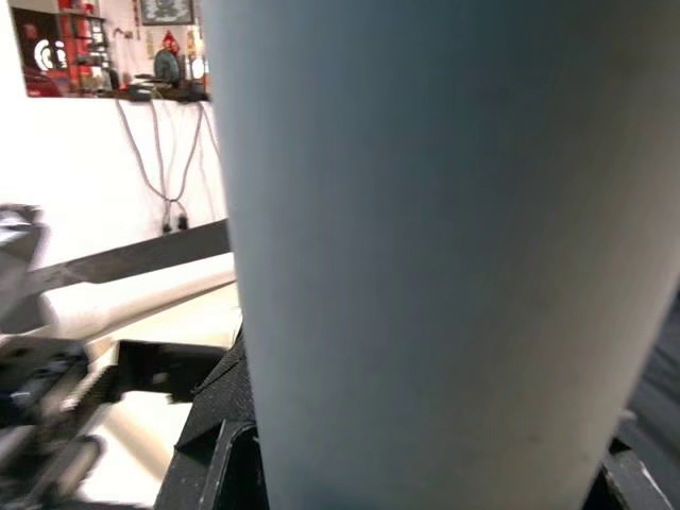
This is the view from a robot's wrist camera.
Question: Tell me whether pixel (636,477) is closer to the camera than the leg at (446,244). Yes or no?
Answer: no

